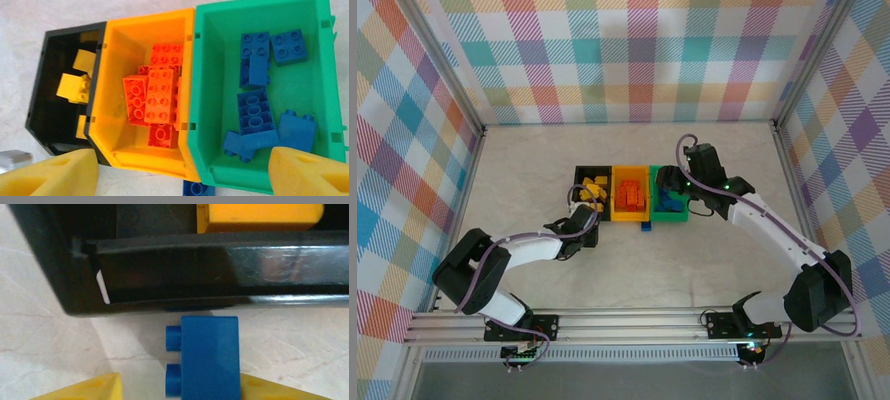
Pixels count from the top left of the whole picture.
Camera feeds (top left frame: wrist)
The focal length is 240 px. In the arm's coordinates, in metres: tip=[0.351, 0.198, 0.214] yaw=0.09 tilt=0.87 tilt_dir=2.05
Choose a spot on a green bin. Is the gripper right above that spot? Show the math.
Green bin: pixel (216, 74)
Going straight down, the gripper lands at: (254, 154)
Error right in the image ≈ -0.032 m
Error up in the image ≈ 0.084 m
Image right, in the arm's axes = (cos(yaw), sin(yaw)) = (cos(0.09), sin(0.09)) = (0.996, 0.090)
Image up, in the arm's axes = (-sin(yaw), cos(yaw)) = (-0.090, 0.996)
Move = error right · image right + error up · image up = -0.032 · (0.996, 0.090) + 0.084 · (-0.090, 0.996) = (-0.039, 0.081) m
Goal = tip + move = (0.351, 0.198) + (-0.039, 0.081) = (0.312, 0.279) m
Distance to move = √((-0.039)² + 0.081²) = 0.090 m
Lined up (within 0.02 m)? 0.090 ≥ 0.02, so no
